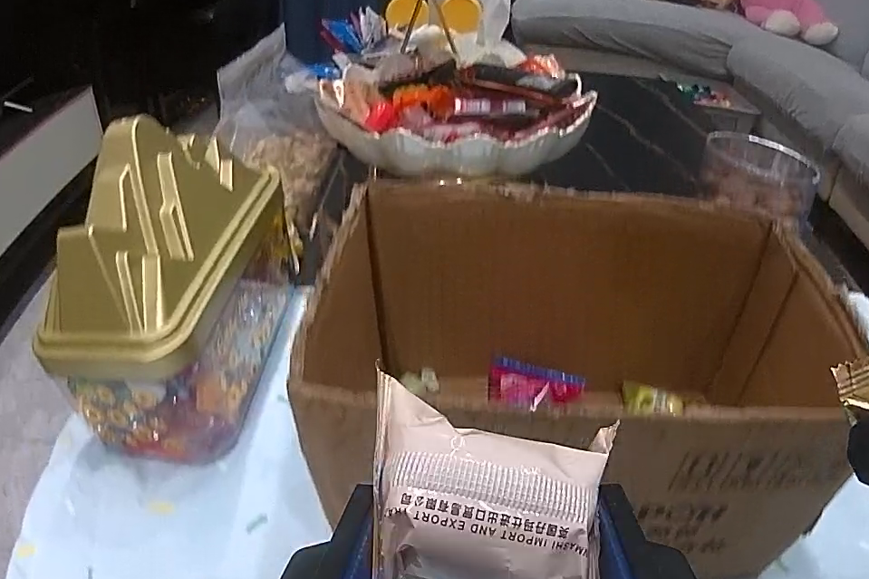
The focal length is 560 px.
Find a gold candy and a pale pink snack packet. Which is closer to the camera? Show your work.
Gold candy: at (865, 381), depth ≈ 12.5 cm
Pale pink snack packet: at (489, 522), depth ≈ 9.9 cm
Depths: 9.9 < 12.5
Answer: pale pink snack packet
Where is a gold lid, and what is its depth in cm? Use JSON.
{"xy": [168, 286], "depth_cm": 27.0}
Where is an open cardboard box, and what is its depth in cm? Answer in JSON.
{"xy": [651, 482], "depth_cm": 19.9}
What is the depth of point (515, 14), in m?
1.702
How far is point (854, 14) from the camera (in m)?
1.547
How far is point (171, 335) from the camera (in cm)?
26.4
